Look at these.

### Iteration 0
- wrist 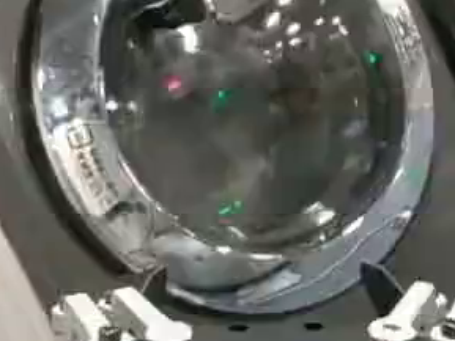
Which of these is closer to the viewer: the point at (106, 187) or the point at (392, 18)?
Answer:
Going with the point at (106, 187).
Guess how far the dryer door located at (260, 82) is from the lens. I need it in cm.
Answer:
Roughly 70.6 centimeters.
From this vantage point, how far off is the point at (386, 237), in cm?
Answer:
The depth is 67.7 centimeters.

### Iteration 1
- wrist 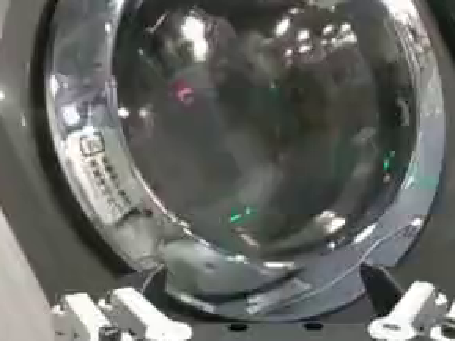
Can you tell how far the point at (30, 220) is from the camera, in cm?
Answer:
57.8 centimeters or so.
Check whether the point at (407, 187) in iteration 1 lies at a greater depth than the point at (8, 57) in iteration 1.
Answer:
Yes.

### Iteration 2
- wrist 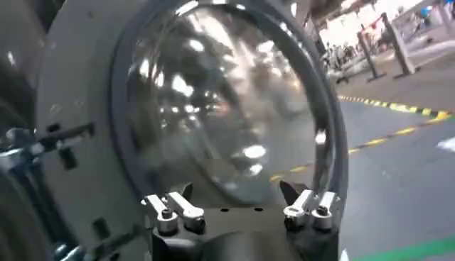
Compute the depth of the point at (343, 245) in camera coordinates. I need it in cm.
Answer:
Somewhere near 80.6 centimeters.
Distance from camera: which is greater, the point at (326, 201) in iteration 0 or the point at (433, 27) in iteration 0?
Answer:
The point at (433, 27) in iteration 0 is farther.
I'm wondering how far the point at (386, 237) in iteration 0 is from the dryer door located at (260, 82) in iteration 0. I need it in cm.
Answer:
The distance is about 26.7 centimeters.
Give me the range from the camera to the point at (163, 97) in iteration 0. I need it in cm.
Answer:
Around 65.5 centimeters.
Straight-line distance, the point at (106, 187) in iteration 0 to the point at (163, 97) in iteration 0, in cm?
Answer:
Just about 14.7 centimeters.
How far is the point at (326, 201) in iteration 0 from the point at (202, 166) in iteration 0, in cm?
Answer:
roughly 17.9 centimeters
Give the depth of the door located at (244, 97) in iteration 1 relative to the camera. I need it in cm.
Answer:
70.2 centimeters or so.
